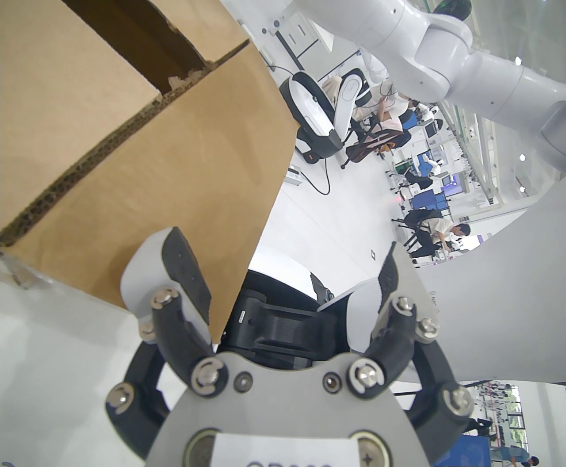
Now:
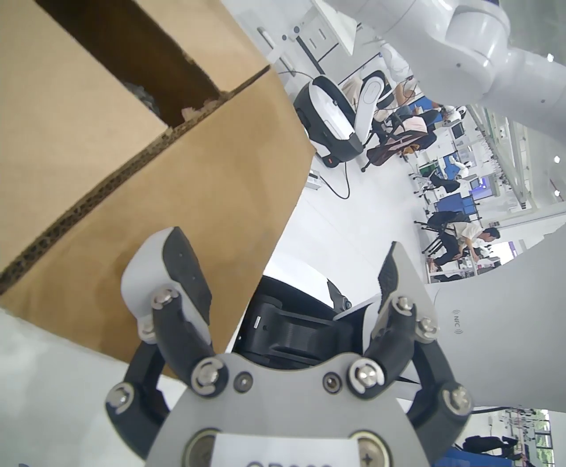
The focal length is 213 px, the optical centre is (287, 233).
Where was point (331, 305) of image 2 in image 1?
[315, 297]
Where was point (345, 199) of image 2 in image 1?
[325, 195]
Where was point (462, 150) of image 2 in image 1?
[434, 148]
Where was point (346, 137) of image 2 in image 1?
[326, 133]
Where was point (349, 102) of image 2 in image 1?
[329, 99]
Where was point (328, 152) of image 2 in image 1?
[308, 148]
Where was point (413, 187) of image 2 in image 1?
[390, 184]
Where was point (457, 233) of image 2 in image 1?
[431, 229]
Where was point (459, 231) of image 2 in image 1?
[433, 226]
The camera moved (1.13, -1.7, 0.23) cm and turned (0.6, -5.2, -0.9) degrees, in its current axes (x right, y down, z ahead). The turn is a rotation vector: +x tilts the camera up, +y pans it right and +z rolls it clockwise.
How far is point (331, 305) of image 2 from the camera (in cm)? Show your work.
In image 1: (315, 297)
Lens distortion: small
Without the rotation = (315, 297) rotated by (-0.6, 5.2, 0.9) degrees = (334, 301)
Shift in y = 301 − 305 = -4 px, too small to triangulate
Depth ≈ 93.9 cm
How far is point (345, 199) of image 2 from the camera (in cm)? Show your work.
In image 1: (325, 195)
Lens distortion: small
Without the rotation = (325, 195) rotated by (-0.6, 5.2, 0.9) degrees = (346, 197)
Shift in y = 197 − 199 = -2 px, too small to triangulate
Depth ≈ 210.1 cm
